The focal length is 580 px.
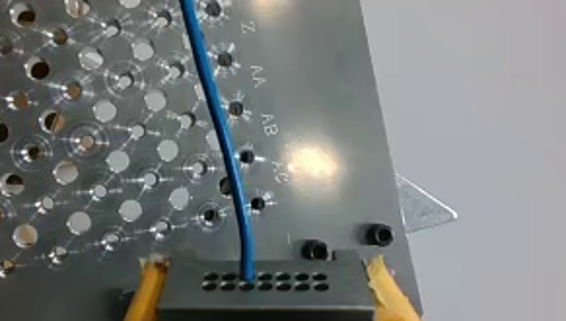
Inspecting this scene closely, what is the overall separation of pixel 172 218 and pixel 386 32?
0.133 m

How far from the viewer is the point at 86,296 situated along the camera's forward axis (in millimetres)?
222

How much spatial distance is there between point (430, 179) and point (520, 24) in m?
0.088

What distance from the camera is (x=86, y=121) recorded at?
8.75 inches

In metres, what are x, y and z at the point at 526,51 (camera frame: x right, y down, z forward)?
(0.119, -0.053, 0.300)

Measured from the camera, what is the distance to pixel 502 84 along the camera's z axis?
297 mm

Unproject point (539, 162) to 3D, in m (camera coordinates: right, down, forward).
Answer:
(0.129, 0.001, 0.304)

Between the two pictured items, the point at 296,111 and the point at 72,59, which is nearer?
the point at 72,59

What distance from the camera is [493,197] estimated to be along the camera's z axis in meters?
0.296

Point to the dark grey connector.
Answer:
(267, 314)

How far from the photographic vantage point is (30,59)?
218mm

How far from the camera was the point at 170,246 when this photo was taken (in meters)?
0.230

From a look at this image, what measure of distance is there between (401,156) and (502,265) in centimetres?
8.0

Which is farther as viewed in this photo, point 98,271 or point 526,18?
point 526,18

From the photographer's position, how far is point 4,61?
8.48 inches

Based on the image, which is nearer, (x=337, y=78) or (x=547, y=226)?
(x=337, y=78)

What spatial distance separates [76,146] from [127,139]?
1.9 cm

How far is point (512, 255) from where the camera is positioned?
0.303 m
